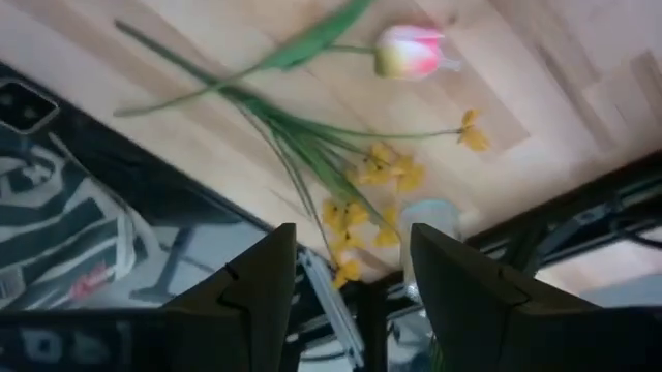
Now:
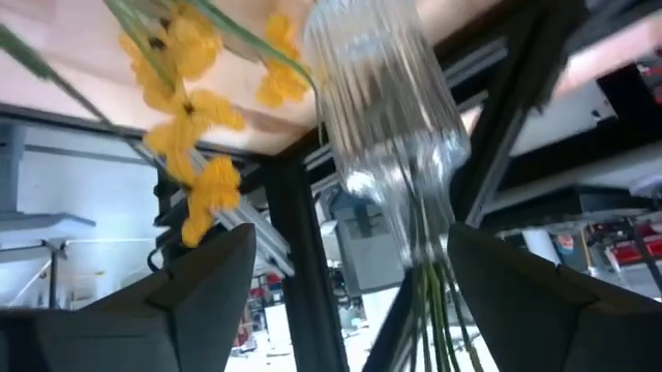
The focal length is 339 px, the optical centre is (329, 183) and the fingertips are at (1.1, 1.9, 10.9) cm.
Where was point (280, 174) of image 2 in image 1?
[369, 298]
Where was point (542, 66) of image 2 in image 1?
[525, 255]
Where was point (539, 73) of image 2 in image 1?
[524, 258]
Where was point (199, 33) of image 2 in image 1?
[359, 210]
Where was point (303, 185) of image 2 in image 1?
[382, 312]
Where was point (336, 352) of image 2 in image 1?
out of view
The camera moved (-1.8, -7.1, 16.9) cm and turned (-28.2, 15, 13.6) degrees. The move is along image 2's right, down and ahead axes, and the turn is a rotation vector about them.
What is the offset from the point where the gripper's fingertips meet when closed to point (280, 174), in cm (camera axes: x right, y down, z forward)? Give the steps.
Same point in image 1: (369, 298)
Lens distortion: small
With the camera's turn undone = (369, 298) rotated by (28.2, -15, -13.6) degrees = (284, 126)
Parallax in y = 126 - 174 = -48 px
Pixels from centre = 126 - 183 = -57 px
Depth = (focal length * move down - pixels from centre * move ahead) / parallax = (339 * (-7.1) - (-57) * 16.9) / (-48) = (-2406.9 - (-963.3)) / (-48) = -1443.6 / (-48) = 30.1 cm
Right of the camera = (x - centre x) * depth / focal length = (280 - 329) * 30.1 / 339 = -4.4 cm
Down from the camera = (y - centre y) * depth / focal length = (174 - 183) * 30.1 / 339 = -0.8 cm
From the fingertips = (right, down, depth) - fingertips = (-4.4, -0.8, 30.1) - (1.1, 1.9, 10.9) = (-5.5, -2.7, 19.2) cm
Would closing now pinch that exact spot? no
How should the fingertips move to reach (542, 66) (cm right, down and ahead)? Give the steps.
Same point in image 1: (525, 255)
Lens distortion: small
With the camera's turn undone = (525, 255) rotated by (28.2, -15, -13.6) degrees = (417, 50)
Parallax in x = 417 - 542 = -125 px
Pixels from centre = 417 - 329 = 88 px
Depth = (focal length * move right - pixels from centre * move ahead) / parallax = (339 * (-1.8) - 88 * 16.9) / (-125) = (-610.2 - 1487.2) / (-125) = -2097.4 / (-125) = 16.8 cm
Right of the camera ≈ 10.7 cm
Down from the camera ≈ -5.9 cm
From the fingertips = (right, down, depth) - fingertips = (10.7, -5.9, 16.8) - (1.1, 1.9, 10.9) = (9.6, -7.8, 5.9) cm
Would closing now pinch that exact spot? no
